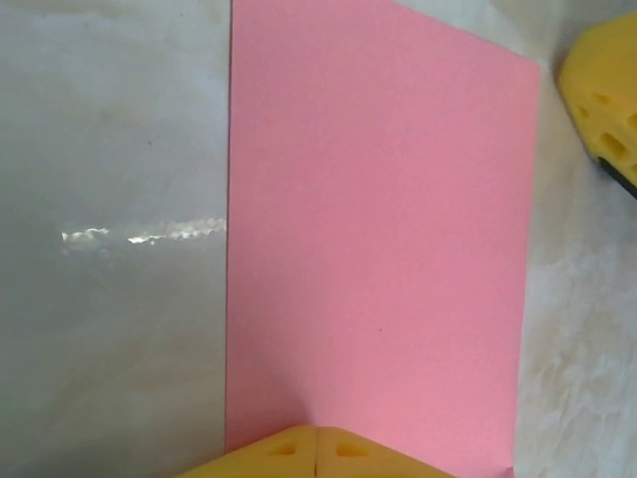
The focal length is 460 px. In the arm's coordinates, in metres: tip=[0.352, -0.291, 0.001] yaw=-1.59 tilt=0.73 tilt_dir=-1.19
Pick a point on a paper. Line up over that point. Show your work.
Paper: pixel (378, 231)
Going straight down, the gripper lands at: (315, 449)
Offset right in the image ≈ 0.011 m
Offset up in the image ≈ 0.044 m
Image right, in the arm's axes = (cos(yaw), sin(yaw)) = (cos(-1.59), sin(-1.59)) = (-0.019, -1.000)
Image up, in the arm's axes = (-sin(yaw), cos(yaw)) = (1.000, -0.019)
Move = offset right * image right + offset up * image up = 0.011 * (-0.019, -1.000) + 0.044 * (1.000, -0.019) = (0.044, -0.012) m
Goal = tip + move = (0.352, -0.291) + (0.044, -0.012) = (0.396, -0.303) m
Distance to move = sqrt(0.044^2 + (-0.012)^2) = 0.046 m
Lined up before moving (within 0.02 m)? 0.046 >= 0.02, so no
